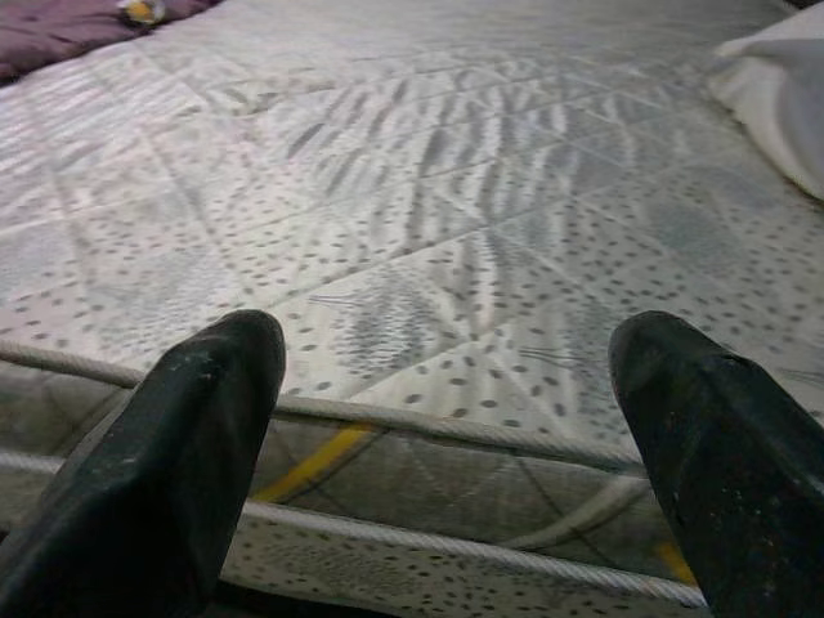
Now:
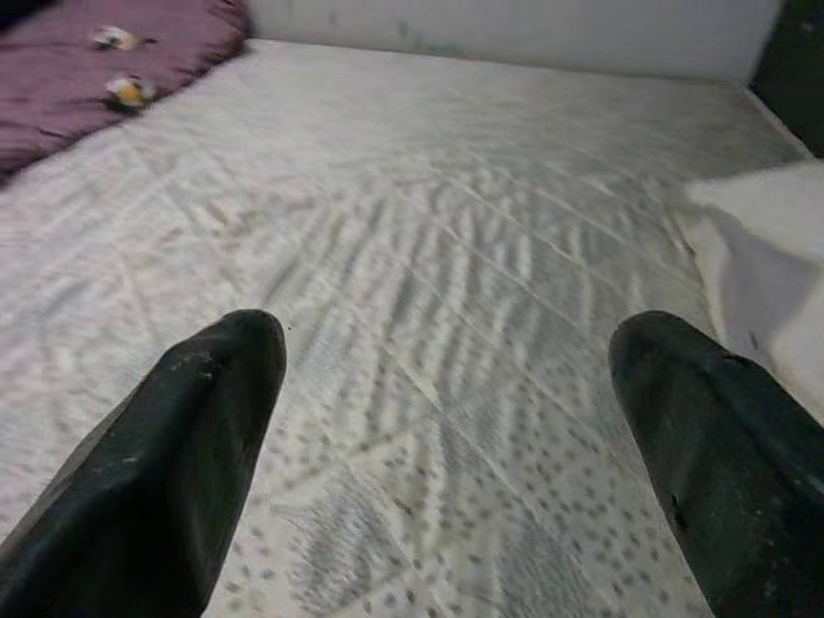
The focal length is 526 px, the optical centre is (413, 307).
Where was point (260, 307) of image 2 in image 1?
[286, 155]
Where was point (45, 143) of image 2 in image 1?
[56, 46]
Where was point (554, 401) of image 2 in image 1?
[606, 216]
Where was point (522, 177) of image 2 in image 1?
[548, 66]
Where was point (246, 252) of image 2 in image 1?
[267, 119]
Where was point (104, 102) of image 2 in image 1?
[115, 17]
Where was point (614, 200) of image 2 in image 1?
[648, 80]
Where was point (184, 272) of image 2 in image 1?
[204, 134]
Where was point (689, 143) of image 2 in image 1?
[720, 39]
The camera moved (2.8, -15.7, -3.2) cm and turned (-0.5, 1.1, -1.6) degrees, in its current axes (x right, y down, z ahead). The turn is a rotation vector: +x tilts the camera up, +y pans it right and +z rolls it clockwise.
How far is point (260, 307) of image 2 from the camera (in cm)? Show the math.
Match in image 1: (286, 155)
Lens distortion: small
Without the rotation = (286, 155) rotated by (0.5, -1.1, 1.6) degrees = (279, 146)
Disparity in y = 146 − 307 = -161 px
Pixels from centre = 146 − 307 = -161 px
Depth = (focal length × move down − pixels from centre × move ahead) / disparity = (526 × (-15.7) − (-161) × (-3.2)) / (-161) = (-8258.2 − 515.2) / (-161) = -8773.4 / (-161) = 54.5 cm
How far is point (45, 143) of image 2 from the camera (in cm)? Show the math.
Match in image 1: (56, 46)
Lens distortion: small
Without the rotation = (56, 46) rotated by (0.5, -1.1, 1.6) degrees = (47, 27)
Disparity in y = 27 − 143 = -116 px
Pixels from centre = 27 − 307 = -280 px
Depth = (focal length × move down − pixels from centre × move ahead) / disparity = (526 × (-15.7) − (-280) × (-3.2)) / (-116) = (-8258.2 − 896) / (-116) = -9154.2 / (-116) = 78.9 cm
